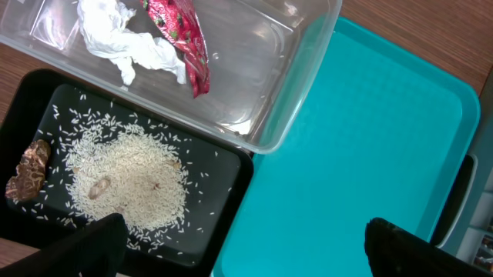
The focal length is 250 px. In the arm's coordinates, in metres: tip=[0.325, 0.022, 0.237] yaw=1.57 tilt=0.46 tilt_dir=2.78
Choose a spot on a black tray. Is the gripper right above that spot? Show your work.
Black tray: pixel (48, 89)
Where the gripper would land: (216, 158)
Error right in the image ~ -0.197 m
Error up in the image ~ 0.085 m
Image right, in the arm's axes = (cos(yaw), sin(yaw)) = (cos(1.57), sin(1.57)) = (0.001, 1.000)
Image up, in the arm's axes = (-sin(yaw), cos(yaw)) = (-1.000, 0.001)
Move = error right * image right + error up * image up = -0.197 * (0.001, 1.000) + 0.085 * (-1.000, 0.001) = (-0.085, -0.197) m
Target = tip + move = (0.325, 0.022) + (-0.085, -0.197) = (0.240, -0.175) m
Length of the move = sqrt((-0.085)**2 + (-0.197)**2) = 0.215 m
Lined up (within 0.02 m)? 0.215 >= 0.02, so no
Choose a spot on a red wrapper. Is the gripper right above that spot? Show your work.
Red wrapper: pixel (172, 12)
Where the gripper would land: (216, 158)
Error right in the image ~ -0.052 m
Error up in the image ~ 0.170 m
Image right, in the arm's axes = (cos(yaw), sin(yaw)) = (cos(1.57), sin(1.57)) = (0.001, 1.000)
Image up, in the arm's axes = (-sin(yaw), cos(yaw)) = (-1.000, 0.001)
Move = error right * image right + error up * image up = -0.052 * (0.001, 1.000) + 0.170 * (-1.000, 0.001) = (-0.170, -0.052) m
Target = tip + move = (0.325, 0.022) + (-0.170, -0.052) = (0.155, -0.030) m
Length of the move = sqrt((-0.170)**2 + (-0.052)**2) = 0.178 m
Lined up (within 0.02 m)? 0.178 >= 0.02, so no
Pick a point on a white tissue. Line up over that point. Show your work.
White tissue: pixel (120, 45)
Where the gripper would land: (216, 158)
Error right in the image ~ -0.105 m
Error up in the image ~ 0.129 m
Image right, in the arm's axes = (cos(yaw), sin(yaw)) = (cos(1.57), sin(1.57)) = (0.001, 1.000)
Image up, in the arm's axes = (-sin(yaw), cos(yaw)) = (-1.000, 0.001)
Move = error right * image right + error up * image up = -0.105 * (0.001, 1.000) + 0.129 * (-1.000, 0.001) = (-0.129, -0.105) m
Target = tip + move = (0.325, 0.022) + (-0.129, -0.105) = (0.196, -0.083) m
Length of the move = sqrt((-0.129)**2 + (-0.105)**2) = 0.166 m
Already lined up (within 0.02 m)? 0.166 >= 0.02, so no
